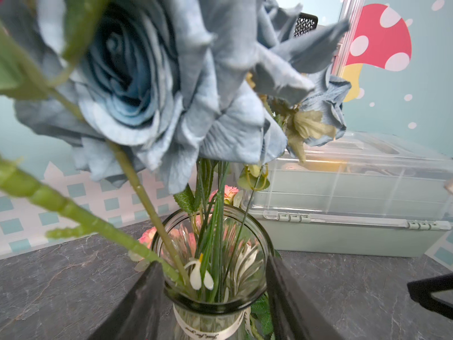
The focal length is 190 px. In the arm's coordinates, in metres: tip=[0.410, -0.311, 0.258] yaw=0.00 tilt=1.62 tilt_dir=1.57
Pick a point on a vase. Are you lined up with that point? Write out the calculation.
Vase: pixel (194, 326)
Spot straight below the gripper: (213, 272)
Gap right in the picture ≈ -0.011 m
Gap up in the picture ≈ 0.023 m (as if seen from straight overhead; perspective puts the point's pixel below the landing spot)
Picture right, in the arm's axes = (cos(yaw), sin(yaw)) = (cos(0.00), sin(0.00)) = (1.000, 0.000)
Picture up, in the arm's axes = (-sin(yaw), cos(yaw)) = (0.000, 1.000)
Move = gap right × picture right + gap up × picture up = -0.011 × (1.000, 0.000) + 0.023 × (0.000, 1.000) = (-0.011, 0.023) m
Goal = tip + move = (0.410, -0.311) + (-0.011, 0.023) = (0.399, -0.288) m
Length of the move = √((-0.011)² + 0.023²) = 0.025 m
Lined up (within 0.02 m)? 0.025 ≥ 0.02, so no
